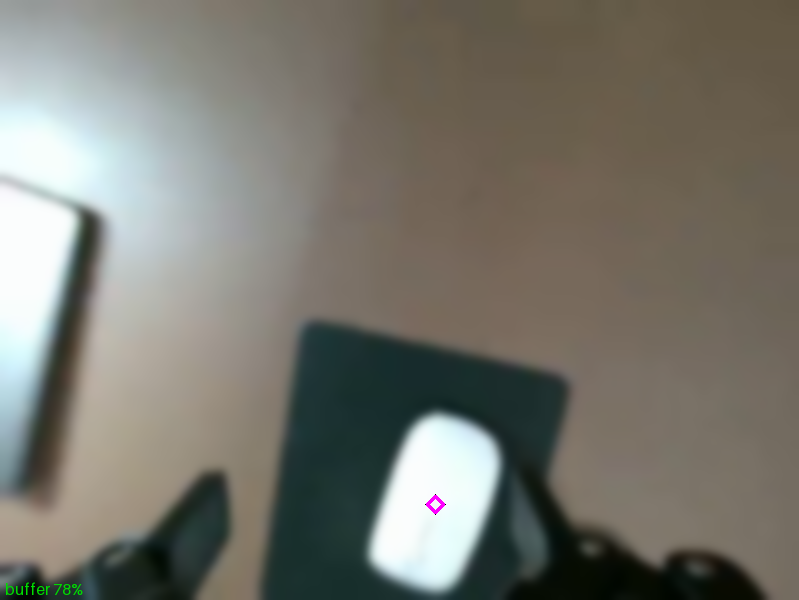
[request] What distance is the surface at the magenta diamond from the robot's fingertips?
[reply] around 12.5 cm
